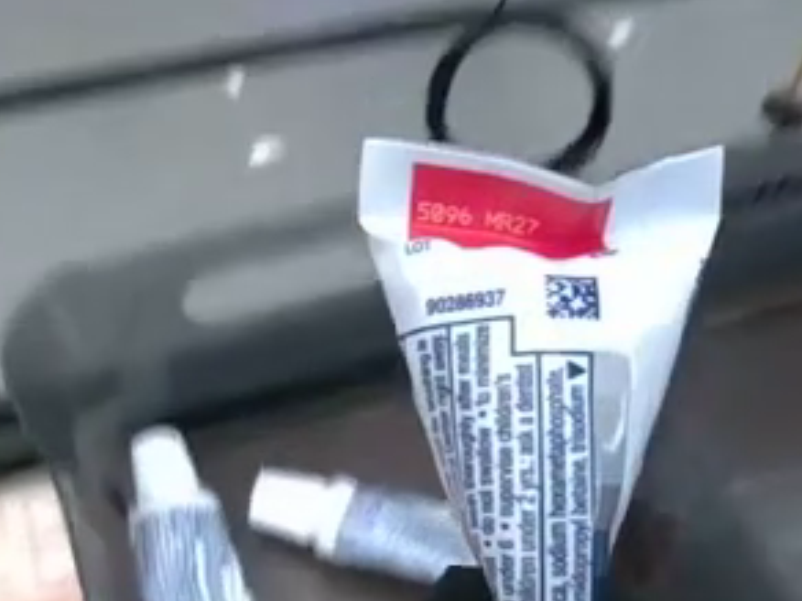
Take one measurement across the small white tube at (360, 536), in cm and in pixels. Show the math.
True size: about 2.3 cm
Edge pixels: (353, 565), (374, 485)
Size in the image = sqrt((374 - 353)^2 + (565 - 485)^2) = 83 px
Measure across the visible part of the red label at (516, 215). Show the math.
True size: about 2.0 cm
Edge pixels: (414, 199), (601, 230)
Size in the image = sqrt((601 - 414)^2 + (230 - 199)^2) = 190 px
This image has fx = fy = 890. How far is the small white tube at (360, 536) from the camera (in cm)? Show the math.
Depth = focal length * true size / size in the image = 890 * 2.3 / 83 = 24.7 cm
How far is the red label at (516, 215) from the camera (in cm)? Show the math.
Depth = focal length * true size / size in the image = 890 * 2.0 / 190 = 9.4 cm
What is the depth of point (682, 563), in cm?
27.1
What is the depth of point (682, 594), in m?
0.267
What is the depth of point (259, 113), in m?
1.547
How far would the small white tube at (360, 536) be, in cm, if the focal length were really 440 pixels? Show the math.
Depth = focal length * true size / size in the image = 440 * 2.3 / 83 = 12.2 cm
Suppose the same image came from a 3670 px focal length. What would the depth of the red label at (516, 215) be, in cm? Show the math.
Depth = focal length * true size / size in the image = 3670 * 2.0 / 190 = 38.6 cm
